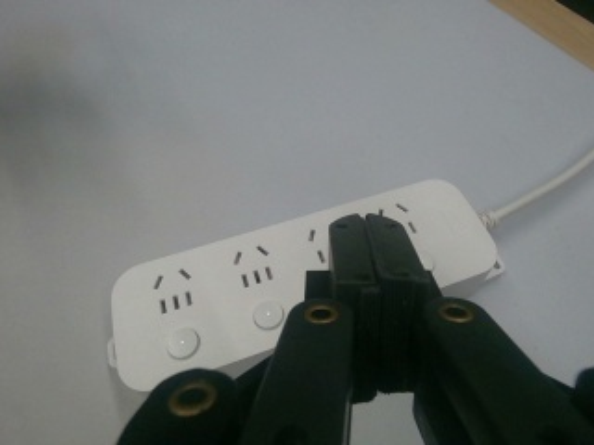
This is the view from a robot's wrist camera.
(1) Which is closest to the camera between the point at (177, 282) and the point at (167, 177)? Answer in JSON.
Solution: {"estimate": "point at (177, 282)"}
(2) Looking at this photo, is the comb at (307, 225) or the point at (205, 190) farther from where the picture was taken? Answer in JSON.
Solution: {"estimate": null}
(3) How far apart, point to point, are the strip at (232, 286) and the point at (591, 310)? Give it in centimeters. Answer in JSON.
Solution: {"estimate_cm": 20.5}
